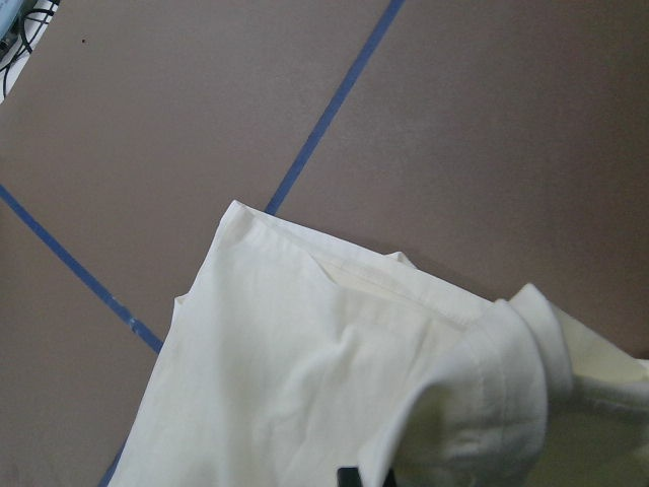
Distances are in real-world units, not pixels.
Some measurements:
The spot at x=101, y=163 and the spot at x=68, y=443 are 25.3 cm apart.
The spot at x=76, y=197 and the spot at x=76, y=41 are 18.8 cm apart.
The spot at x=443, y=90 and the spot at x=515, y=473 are 24.5 cm apart.
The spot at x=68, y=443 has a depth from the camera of 39.3 cm.
